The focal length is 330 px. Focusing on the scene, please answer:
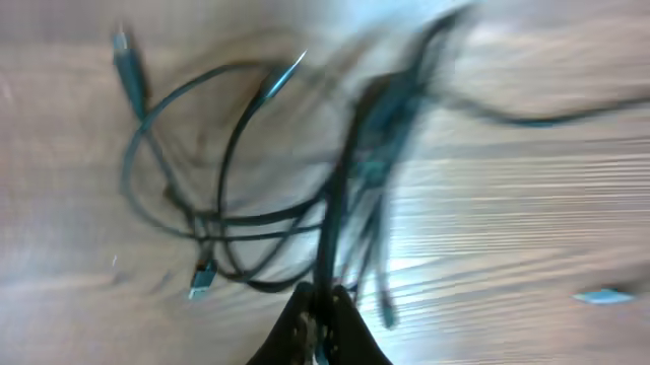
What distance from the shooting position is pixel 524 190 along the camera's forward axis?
23.4cm

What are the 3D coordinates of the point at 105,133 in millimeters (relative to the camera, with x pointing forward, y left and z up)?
(208, 140, 32)

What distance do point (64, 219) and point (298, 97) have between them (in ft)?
0.621

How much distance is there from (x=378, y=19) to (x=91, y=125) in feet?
0.612

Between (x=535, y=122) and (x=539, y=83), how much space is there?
0.025 metres

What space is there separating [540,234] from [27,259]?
15.33 inches

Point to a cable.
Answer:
(340,204)

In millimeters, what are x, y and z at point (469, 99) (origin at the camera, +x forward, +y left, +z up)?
(206, -90, 52)

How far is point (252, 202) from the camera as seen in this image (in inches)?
9.11

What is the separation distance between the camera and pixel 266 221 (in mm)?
238

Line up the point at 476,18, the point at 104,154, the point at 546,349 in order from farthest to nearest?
the point at 546,349 → the point at 104,154 → the point at 476,18

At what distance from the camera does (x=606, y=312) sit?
0.943 feet

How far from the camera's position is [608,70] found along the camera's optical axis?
0.200 meters

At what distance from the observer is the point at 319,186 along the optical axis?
22.8 centimetres

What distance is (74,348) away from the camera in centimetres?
28.6

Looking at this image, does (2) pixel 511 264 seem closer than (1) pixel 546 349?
Yes

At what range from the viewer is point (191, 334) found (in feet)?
0.928

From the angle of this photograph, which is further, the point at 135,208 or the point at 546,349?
the point at 546,349
